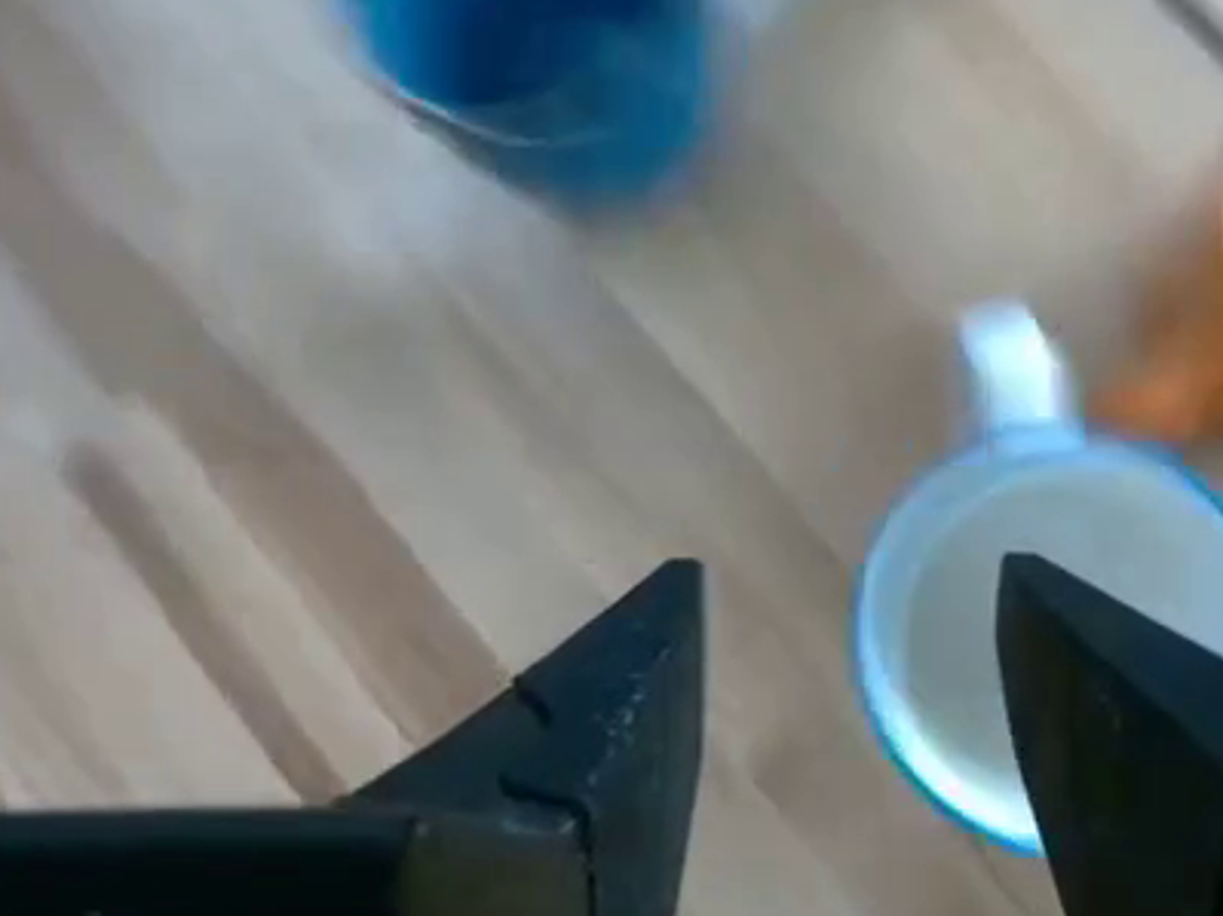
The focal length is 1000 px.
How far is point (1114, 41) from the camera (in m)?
0.311
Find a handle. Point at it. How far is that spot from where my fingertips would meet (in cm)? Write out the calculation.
Where the fingertips would meet: at (856, 600), depth ≈ 10.9 cm
Handle: at (1019, 366), depth ≈ 21.1 cm
Ahead = object depth - fingertip depth = 21.1 - 10.9 = 10.2 cm
Right of the fingertips ≈ 4.4 cm
Down from the fingertips ≈ -3.2 cm
Straight-line distance = √(ahead² + right² + down²) = √(10.2² + 4.4² + (-3.2)²) = 11.6 cm
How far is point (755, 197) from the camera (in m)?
0.314
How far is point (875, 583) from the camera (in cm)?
19.9
